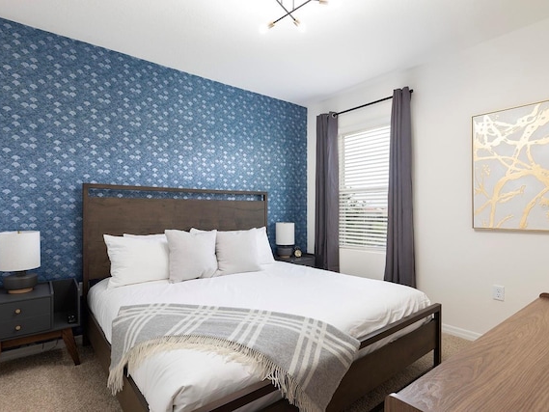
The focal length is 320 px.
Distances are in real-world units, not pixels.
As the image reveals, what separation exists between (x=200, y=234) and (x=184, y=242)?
0.21m

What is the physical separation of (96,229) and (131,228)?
0.28 m

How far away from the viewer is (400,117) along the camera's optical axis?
3262mm

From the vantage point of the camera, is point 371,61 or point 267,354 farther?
point 371,61

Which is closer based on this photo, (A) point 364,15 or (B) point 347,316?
(B) point 347,316

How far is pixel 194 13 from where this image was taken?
2353 millimetres

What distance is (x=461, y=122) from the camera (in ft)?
9.62

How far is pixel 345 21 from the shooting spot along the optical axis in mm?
2450

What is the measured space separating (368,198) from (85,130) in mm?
2922

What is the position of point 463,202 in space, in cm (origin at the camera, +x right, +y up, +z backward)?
(170, 3, -293)

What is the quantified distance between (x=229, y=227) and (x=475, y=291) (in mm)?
2422

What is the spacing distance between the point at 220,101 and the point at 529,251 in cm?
320

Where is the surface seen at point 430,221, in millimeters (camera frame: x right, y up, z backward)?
(1511, -150, -3142)

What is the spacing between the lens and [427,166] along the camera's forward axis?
3167 mm

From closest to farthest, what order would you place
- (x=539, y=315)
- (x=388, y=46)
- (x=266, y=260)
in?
1. (x=539, y=315)
2. (x=388, y=46)
3. (x=266, y=260)

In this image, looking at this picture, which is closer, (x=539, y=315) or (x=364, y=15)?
(x=539, y=315)

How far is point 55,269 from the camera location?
2.64 metres

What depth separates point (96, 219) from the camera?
2.75 meters

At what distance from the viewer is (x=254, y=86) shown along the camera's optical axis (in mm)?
3737

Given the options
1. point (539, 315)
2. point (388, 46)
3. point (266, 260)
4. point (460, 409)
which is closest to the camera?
point (460, 409)

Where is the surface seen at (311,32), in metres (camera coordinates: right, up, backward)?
(0.29, 1.39, -2.60)

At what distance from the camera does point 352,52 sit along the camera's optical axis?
2931 mm

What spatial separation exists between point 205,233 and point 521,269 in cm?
264
